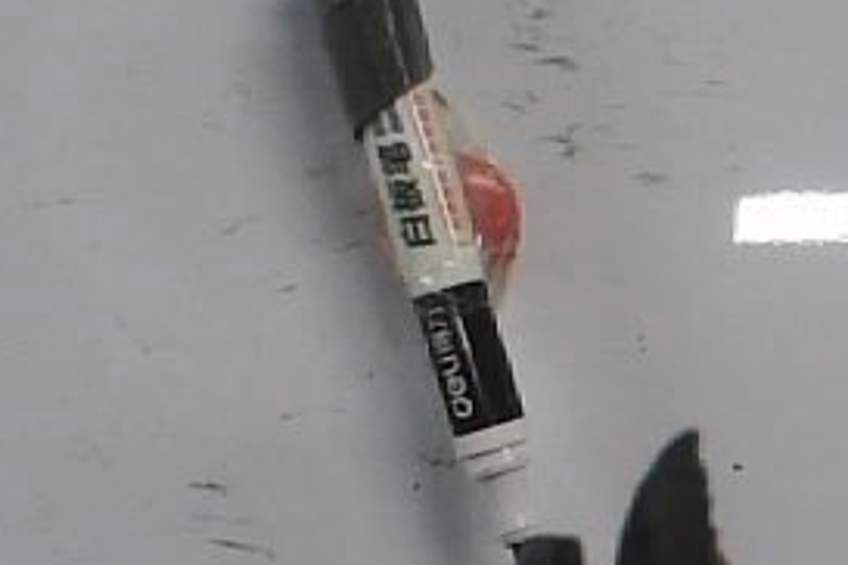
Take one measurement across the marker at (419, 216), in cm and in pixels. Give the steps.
Physical size ≈ 1.6 cm
Edges: (386, 227), (466, 202)
Size in the image = √((466 − 386)² + (227 − 202)²) = 84 px
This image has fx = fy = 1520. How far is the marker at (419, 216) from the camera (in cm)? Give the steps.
Depth = focal length × physical size / size in the image = 1520 × 1.6 / 84 = 29.0 cm
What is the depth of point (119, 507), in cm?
31.5
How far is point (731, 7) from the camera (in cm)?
31.8
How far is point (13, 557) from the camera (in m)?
0.314
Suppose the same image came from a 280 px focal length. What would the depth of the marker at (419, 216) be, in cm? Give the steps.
Depth = focal length × physical size / size in the image = 280 × 1.6 / 84 = 5.3 cm
